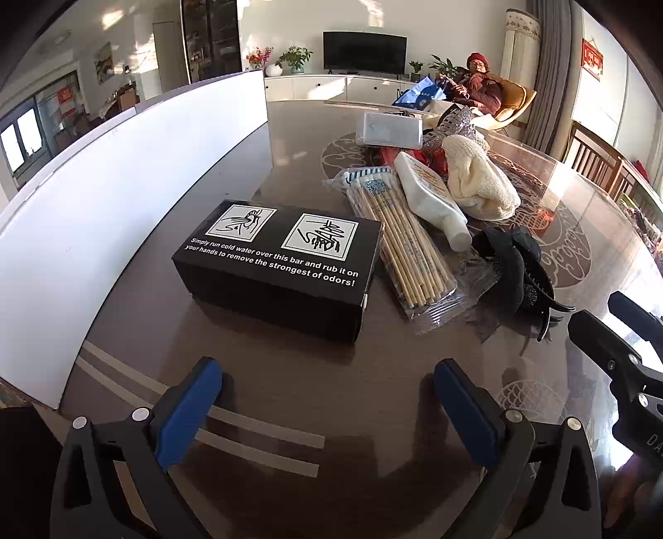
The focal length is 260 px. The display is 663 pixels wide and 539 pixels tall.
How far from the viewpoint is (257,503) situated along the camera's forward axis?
0.083 metres

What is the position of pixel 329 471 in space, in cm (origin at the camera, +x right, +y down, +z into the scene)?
(0.2, 8.1, 9.5)

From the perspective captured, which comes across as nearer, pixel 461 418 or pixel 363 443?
pixel 461 418

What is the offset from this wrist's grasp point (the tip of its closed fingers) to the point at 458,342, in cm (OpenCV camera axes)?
(7.9, -0.4, 0.6)

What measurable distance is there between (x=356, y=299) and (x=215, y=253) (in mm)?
76

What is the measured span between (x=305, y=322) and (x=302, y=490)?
83 mm

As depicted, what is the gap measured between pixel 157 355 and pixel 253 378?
6.7 cm

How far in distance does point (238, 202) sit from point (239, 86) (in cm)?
27.6

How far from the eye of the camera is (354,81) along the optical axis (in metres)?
2.193

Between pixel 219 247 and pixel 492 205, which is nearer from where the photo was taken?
pixel 219 247

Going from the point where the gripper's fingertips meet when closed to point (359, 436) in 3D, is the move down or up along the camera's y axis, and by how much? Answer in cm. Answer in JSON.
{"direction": "down", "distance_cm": 3.3}

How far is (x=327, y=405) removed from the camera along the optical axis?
0.116m

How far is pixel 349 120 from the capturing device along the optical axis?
39.1 centimetres

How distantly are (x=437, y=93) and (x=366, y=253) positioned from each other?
1.888 meters

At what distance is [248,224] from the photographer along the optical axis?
13.7 centimetres

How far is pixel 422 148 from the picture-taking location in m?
0.233

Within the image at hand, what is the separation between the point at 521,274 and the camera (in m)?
0.128

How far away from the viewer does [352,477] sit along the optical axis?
0.092m

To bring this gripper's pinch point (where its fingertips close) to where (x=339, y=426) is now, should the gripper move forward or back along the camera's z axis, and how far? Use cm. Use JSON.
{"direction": "back", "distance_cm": 2.1}

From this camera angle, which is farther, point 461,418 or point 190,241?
point 190,241

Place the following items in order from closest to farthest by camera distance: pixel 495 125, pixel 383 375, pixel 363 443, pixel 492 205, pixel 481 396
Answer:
pixel 481 396, pixel 363 443, pixel 383 375, pixel 492 205, pixel 495 125

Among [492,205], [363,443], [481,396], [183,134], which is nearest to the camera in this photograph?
[481,396]

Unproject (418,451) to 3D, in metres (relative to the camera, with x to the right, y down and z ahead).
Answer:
(0.044, 0.076, 0.099)

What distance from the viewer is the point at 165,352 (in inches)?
5.19

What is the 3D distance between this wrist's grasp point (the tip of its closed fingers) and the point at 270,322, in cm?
3.8

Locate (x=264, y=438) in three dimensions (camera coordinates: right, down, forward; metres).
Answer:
(-0.029, 0.069, 0.104)

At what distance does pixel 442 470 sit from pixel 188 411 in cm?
11.5
